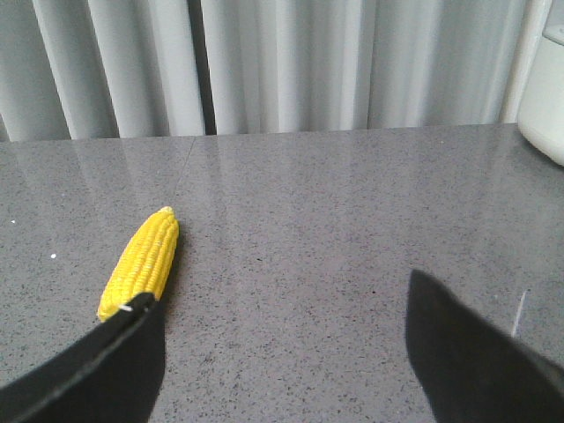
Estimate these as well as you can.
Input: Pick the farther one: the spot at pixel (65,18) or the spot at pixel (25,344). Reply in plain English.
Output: In this photo, of the spot at pixel (65,18) and the spot at pixel (25,344), the more distant one is the spot at pixel (65,18).
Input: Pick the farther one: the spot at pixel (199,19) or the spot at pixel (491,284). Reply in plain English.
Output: In this photo, of the spot at pixel (199,19) and the spot at pixel (491,284), the more distant one is the spot at pixel (199,19).
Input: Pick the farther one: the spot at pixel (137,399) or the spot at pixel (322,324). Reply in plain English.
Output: In this photo, of the spot at pixel (137,399) and the spot at pixel (322,324), the more distant one is the spot at pixel (322,324).
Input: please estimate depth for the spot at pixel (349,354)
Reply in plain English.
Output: The estimated depth of the spot at pixel (349,354) from the camera is 363 millimeters.
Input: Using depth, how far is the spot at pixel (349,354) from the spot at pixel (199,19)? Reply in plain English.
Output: The spot at pixel (199,19) lies at a distance from the spot at pixel (349,354) of about 561 millimeters.
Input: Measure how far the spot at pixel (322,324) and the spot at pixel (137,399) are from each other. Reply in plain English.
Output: From the spot at pixel (322,324) to the spot at pixel (137,399) it is 310 millimeters.
